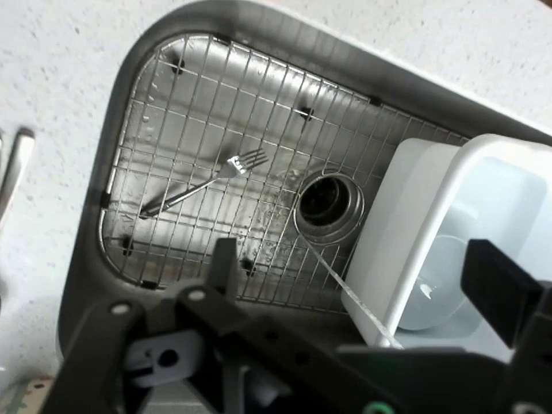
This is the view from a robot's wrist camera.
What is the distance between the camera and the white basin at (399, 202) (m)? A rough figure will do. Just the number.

0.60

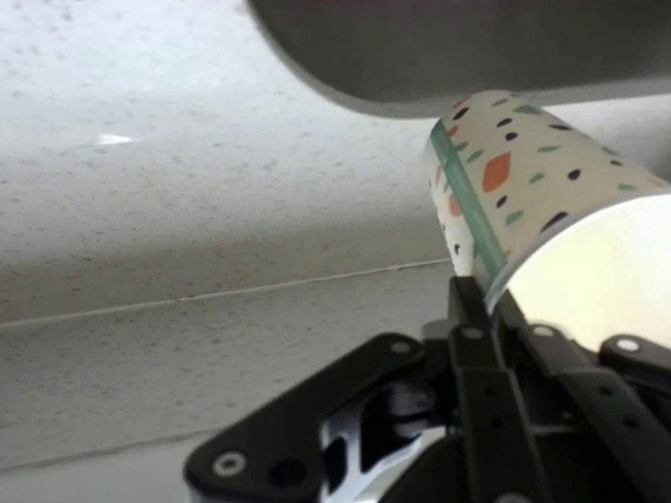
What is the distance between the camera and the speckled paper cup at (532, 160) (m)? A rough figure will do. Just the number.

0.16

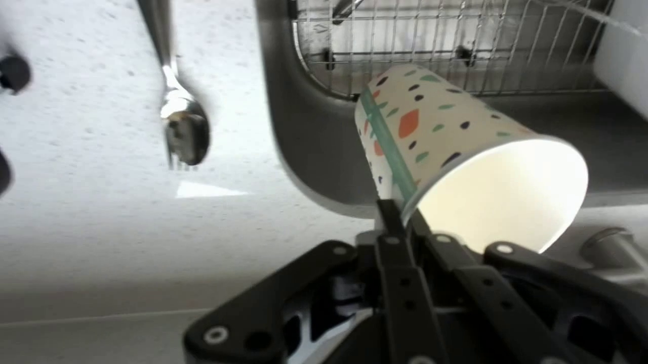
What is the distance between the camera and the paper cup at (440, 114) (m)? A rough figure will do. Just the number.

0.16

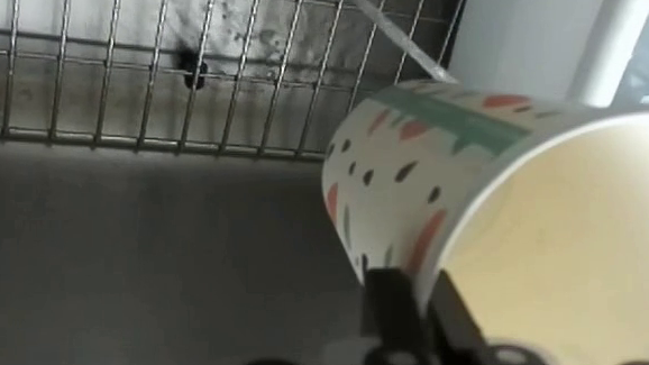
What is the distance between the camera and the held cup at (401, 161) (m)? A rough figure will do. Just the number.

0.19

